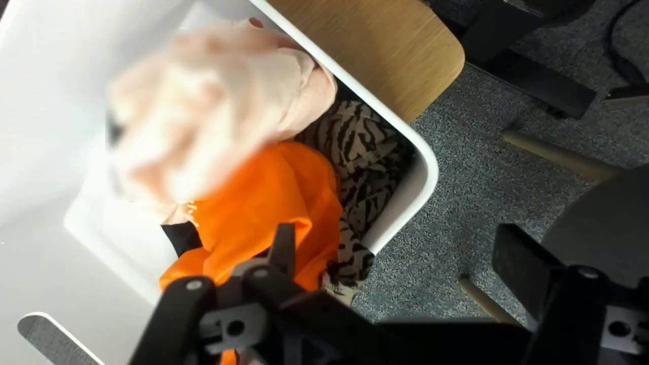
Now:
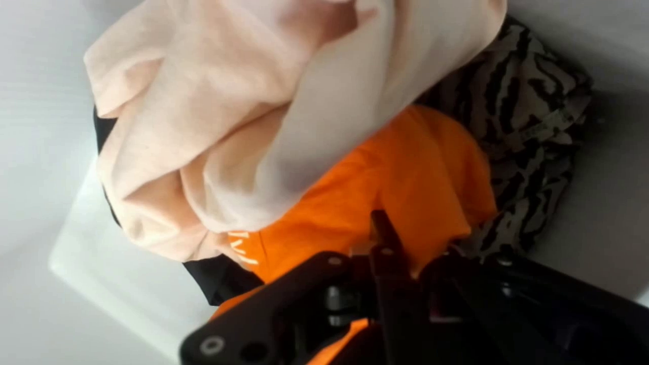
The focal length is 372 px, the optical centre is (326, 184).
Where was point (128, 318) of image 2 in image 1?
[115, 269]
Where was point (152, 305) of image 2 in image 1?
[134, 262]
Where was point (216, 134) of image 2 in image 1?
[168, 153]
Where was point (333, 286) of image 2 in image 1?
on the gripper
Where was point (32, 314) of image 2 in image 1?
[47, 258]
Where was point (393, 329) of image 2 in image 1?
on the gripper
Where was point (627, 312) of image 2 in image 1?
on the gripper
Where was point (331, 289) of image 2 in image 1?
on the gripper
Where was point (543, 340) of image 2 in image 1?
on the gripper
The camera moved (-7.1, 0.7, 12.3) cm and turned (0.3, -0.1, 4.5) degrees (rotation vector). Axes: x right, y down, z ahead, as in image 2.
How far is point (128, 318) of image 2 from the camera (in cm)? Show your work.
Same point in image 1: (115, 269)
Lens distortion: small
Without the rotation = (115, 269) rotated by (-0.3, 0.1, -4.5) degrees = (123, 287)
Parallax in y = 287 - 318 = -31 px
Pixels from centre = 287 - 184 = 103 px
Depth = (focal length × move down - pixels from centre × move ahead) / parallax = (372 × 0.7 - 103 × 12.3) / (-31) = (260.4 - 1266.9) / (-31) = -1006.5 / (-31) = 32.5 cm
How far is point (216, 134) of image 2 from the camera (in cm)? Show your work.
Same point in image 1: (168, 153)
Lens distortion: small
Without the rotation = (168, 153) rotated by (-0.3, 0.1, -4.5) degrees = (167, 167)
Parallax in x = 167 - 216 = -49 px
Pixels from centre = 167 - 326 = -159 px
Depth = (focal length × move right - pixels from centre × move ahead) / parallax = (372 × (-7.1) - (-159) × 12.3) / (-49) = (-2641.2 - (-1955.7)) / (-49) = -685.5 / (-49) = 14.0 cm
